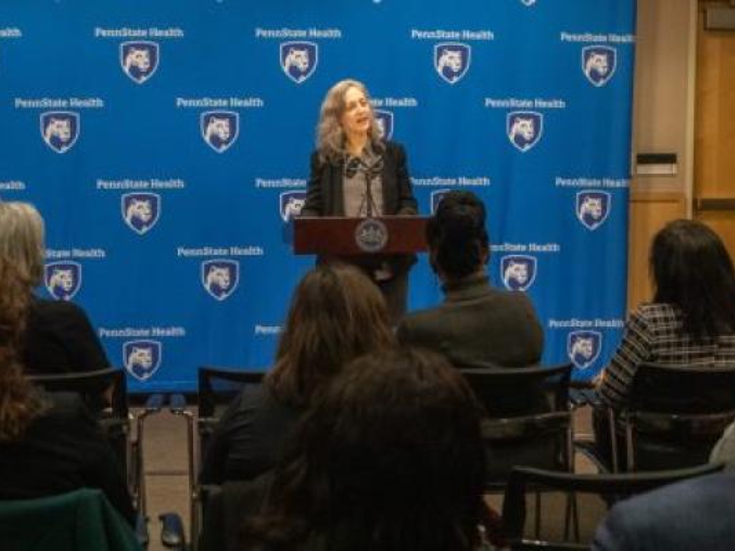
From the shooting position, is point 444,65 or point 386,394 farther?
point 444,65

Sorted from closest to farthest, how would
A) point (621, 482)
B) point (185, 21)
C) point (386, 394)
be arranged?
point (386, 394) → point (621, 482) → point (185, 21)

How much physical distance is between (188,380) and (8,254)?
118 inches

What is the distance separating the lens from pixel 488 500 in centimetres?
334

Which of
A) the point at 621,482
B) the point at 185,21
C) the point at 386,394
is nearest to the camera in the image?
the point at 386,394

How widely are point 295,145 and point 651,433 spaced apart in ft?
11.3

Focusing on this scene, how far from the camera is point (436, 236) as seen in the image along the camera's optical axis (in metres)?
3.61

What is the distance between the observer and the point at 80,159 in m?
6.28

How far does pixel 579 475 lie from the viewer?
214 centimetres

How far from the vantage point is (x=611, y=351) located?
22.0ft

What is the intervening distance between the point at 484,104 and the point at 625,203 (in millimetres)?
988

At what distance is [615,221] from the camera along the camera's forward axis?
21.8ft

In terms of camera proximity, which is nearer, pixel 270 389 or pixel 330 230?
pixel 270 389

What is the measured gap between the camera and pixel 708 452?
337 cm

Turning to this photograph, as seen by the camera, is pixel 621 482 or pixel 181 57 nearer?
pixel 621 482

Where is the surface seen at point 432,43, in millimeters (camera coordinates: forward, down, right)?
(6461, -1287, 359)

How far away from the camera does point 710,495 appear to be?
1338mm

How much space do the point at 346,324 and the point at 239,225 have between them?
399 centimetres

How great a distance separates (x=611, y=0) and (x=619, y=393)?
361 cm

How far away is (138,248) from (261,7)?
4.84ft

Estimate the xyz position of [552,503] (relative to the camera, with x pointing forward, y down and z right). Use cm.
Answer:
(255, 50, 40)

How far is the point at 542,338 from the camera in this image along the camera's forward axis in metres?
3.53

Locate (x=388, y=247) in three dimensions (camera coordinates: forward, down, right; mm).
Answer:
(4731, -115, 84)
